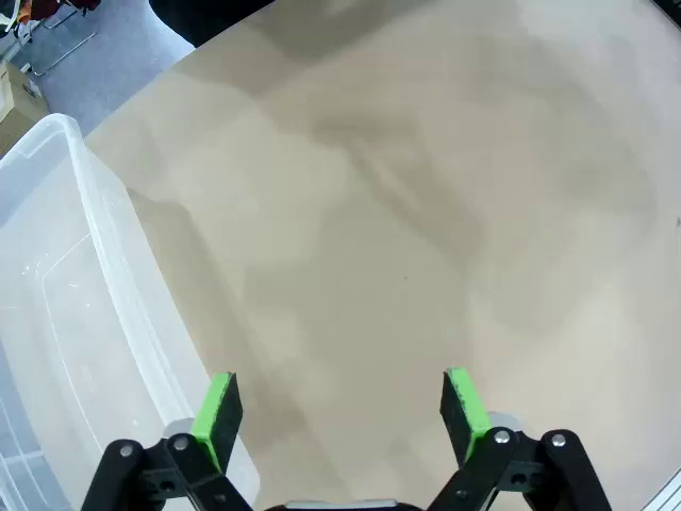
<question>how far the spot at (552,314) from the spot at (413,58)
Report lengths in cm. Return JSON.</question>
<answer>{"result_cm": 23.4}</answer>
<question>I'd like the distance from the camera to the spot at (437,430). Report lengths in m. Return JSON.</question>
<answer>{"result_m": 0.239}</answer>
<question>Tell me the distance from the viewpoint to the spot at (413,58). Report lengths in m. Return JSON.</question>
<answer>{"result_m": 0.292}</answer>
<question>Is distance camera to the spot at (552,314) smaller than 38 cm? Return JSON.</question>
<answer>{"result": true}</answer>
